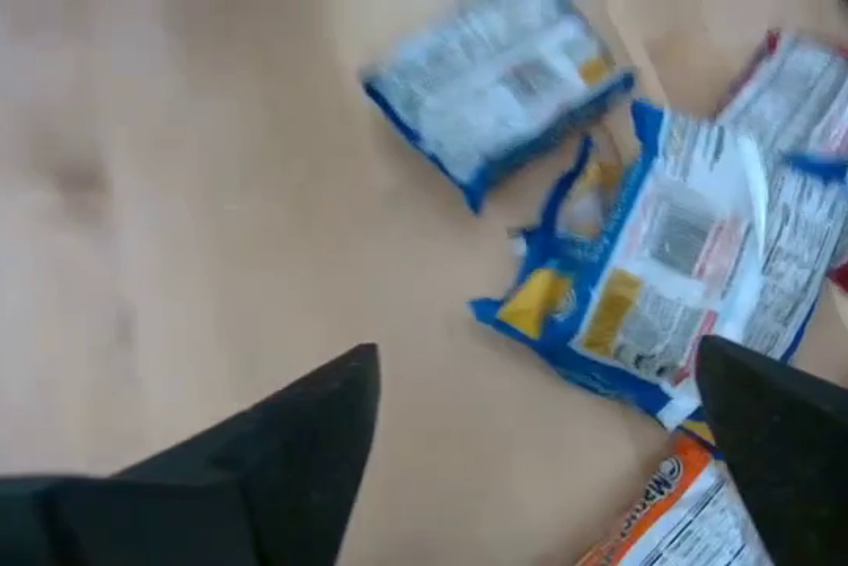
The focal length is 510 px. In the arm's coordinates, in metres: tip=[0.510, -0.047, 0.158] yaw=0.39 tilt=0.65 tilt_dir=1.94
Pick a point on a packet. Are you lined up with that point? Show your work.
Packet: at (497, 80)
Spot straight below the gripper: (505, 411)
Error right in the picture ≈ -0.005 m
Error up in the picture ≈ 0.166 m
Picture right, in the arm's axes = (cos(yaw), sin(yaw)) = (cos(0.39), sin(0.39)) = (0.925, 0.380)
Picture up, in the arm's axes = (-sin(yaw), cos(yaw)) = (-0.380, 0.925)
Move = error right * picture right + error up * picture up = -0.005 * (0.925, 0.380) + 0.166 * (-0.380, 0.925) = (-0.068, 0.152) m
Target = tip + move = (0.510, -0.047) + (-0.068, 0.152) = (0.442, 0.105) m
Length of the move = sqrt((-0.068)^2 + 0.152^2) = 0.167 m
Lined up (within 0.02 m)? 0.167 >= 0.02, so no
